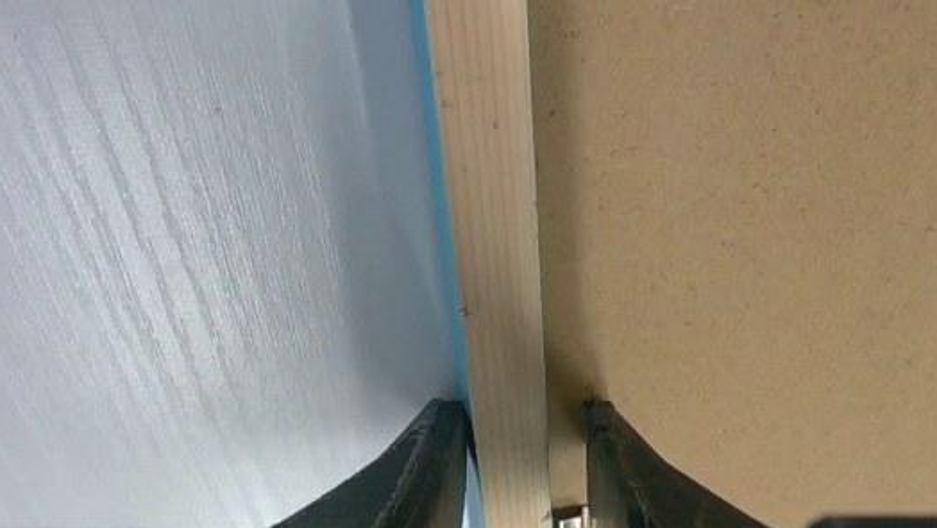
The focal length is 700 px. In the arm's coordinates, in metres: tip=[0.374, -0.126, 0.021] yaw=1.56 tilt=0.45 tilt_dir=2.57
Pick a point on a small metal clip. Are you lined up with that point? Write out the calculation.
Small metal clip: pixel (569, 523)
Where the gripper would land: (524, 419)
Offset right in the picture ≈ 0.010 m
Offset up in the picture ≈ -0.031 m
Picture right, in the arm's axes = (cos(yaw), sin(yaw)) = (cos(1.56), sin(1.56)) = (0.011, 1.000)
Picture up, in the arm's axes = (-sin(yaw), cos(yaw)) = (-1.000, 0.011)
Move = offset right × picture right + offset up × picture up = 0.010 × (0.011, 1.000) + (-0.031) × (-1.000, 0.011) = (0.031, 0.010) m
Goal = tip + move = (0.374, -0.126) + (0.031, 0.010) = (0.405, -0.116) m
Distance to move = √(0.031² + 0.010²) = 0.033 m
Lined up (within 0.02 m)? 0.033 ≥ 0.02, so no
